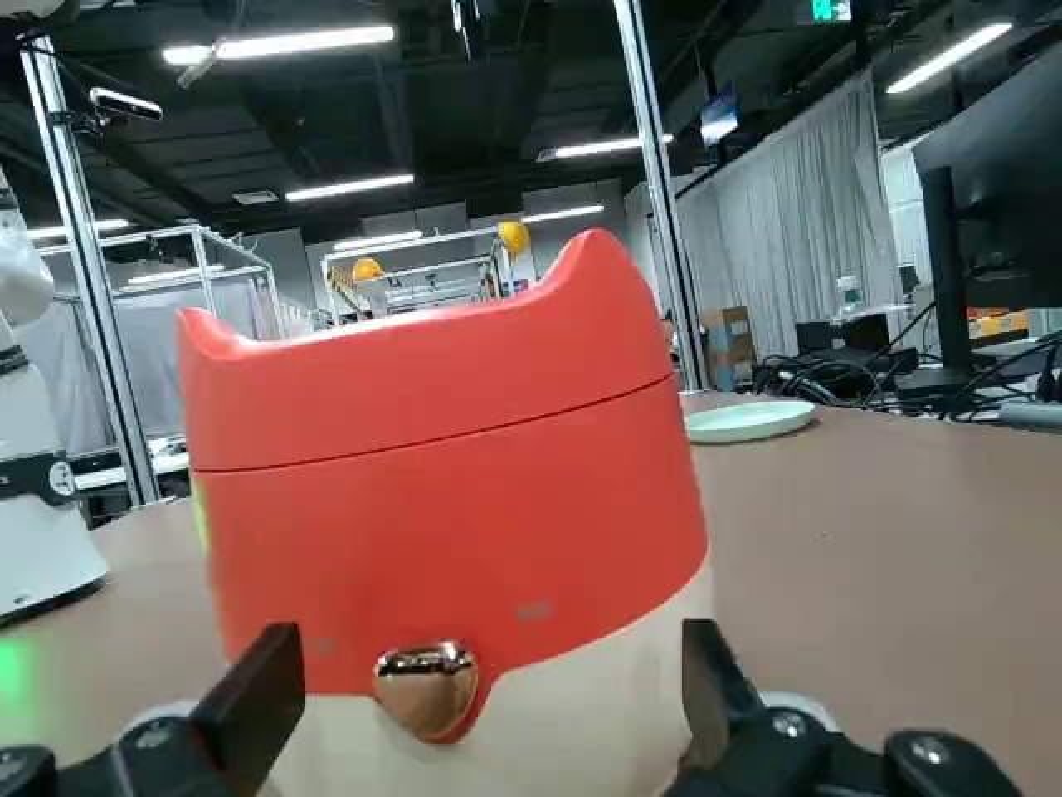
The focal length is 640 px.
Question: Confirm or deny: the latch @ (427, 684) is wider than 0.06 m. Reply YES or NO.
Answer: NO

Question: If you stretched a string from the cooker @ (483, 567) straight to the latch @ (427, 684), how long would it be? Reply in plain English.
Answer: The cooker @ (483, 567) and the latch @ (427, 684) are 0.03 m apart.

Question: What depth does the camera see the latch @ (427, 684) at? Reply in plain English.
Answer: The distance from the camera to the latch @ (427, 684) is 0.16 m.

